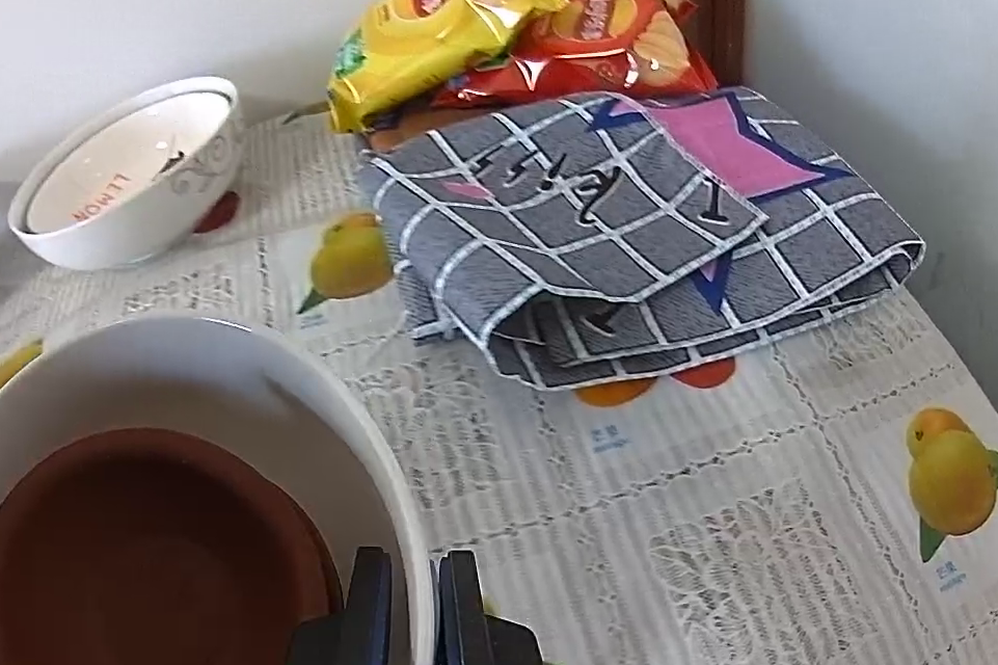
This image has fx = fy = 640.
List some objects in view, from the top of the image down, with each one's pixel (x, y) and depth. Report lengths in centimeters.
white bowl: [134, 180]; 47.7 cm
gray plaid folded cloth: [580, 240]; 29.9 cm

